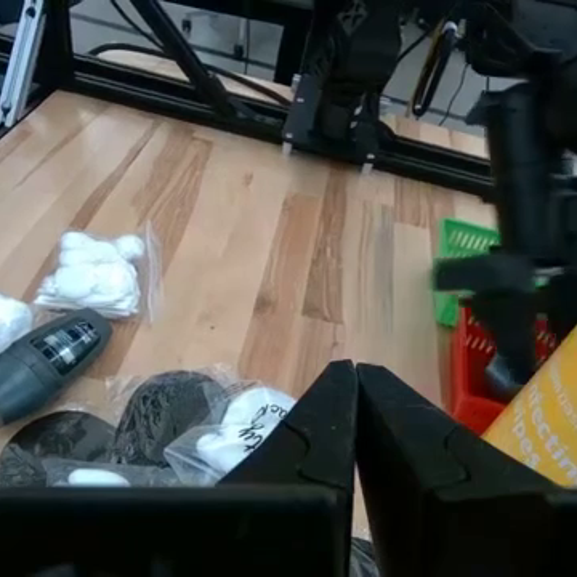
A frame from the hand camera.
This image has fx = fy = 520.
[request] For the part of the red basket near [476, 409] to be deleted by the crop, which half of the frame should be trimmed off, right or left?
[reply] right
[request] Within the frame, could more equal-width items be lined up side by side to the right of the red basket near [476, 409] than to its left?
[reply] no
